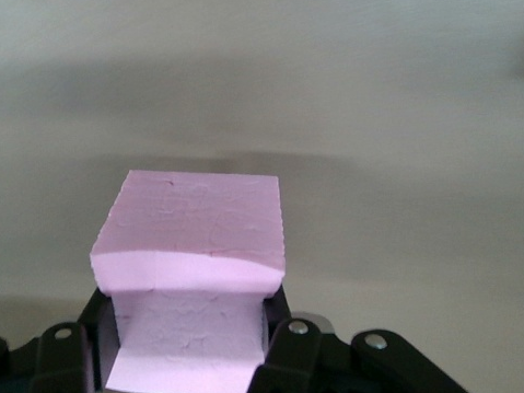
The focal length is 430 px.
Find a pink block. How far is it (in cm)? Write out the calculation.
Position in the image: (188, 252)
Endpoints: (96, 280), (277, 288)
Size in the image = sqrt((277 - 96)**2 + (288 - 280)**2) = 181 px
True size ~ 5.6 cm
Distance from the camera = focal length * true size / size in the image = 430 * 5.6 / 181 = 13.3 cm
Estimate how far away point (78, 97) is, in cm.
23.1
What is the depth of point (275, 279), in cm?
12.7
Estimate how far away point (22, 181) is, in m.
0.247
